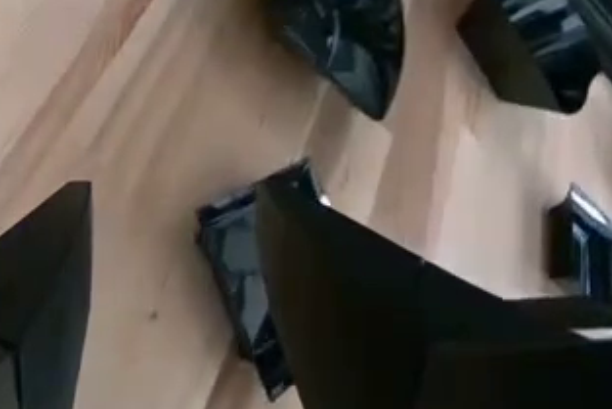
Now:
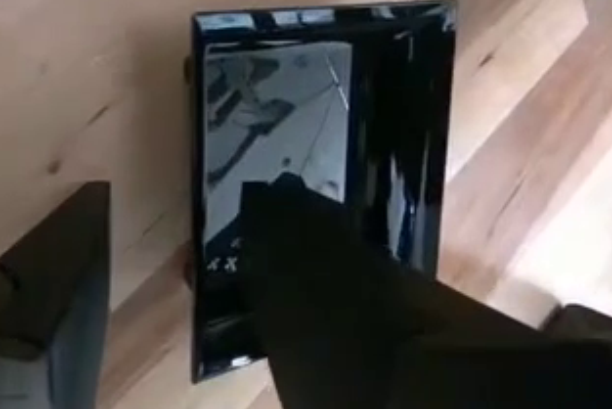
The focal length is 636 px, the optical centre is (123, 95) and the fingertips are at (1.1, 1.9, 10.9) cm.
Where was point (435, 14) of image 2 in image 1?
[307, 167]
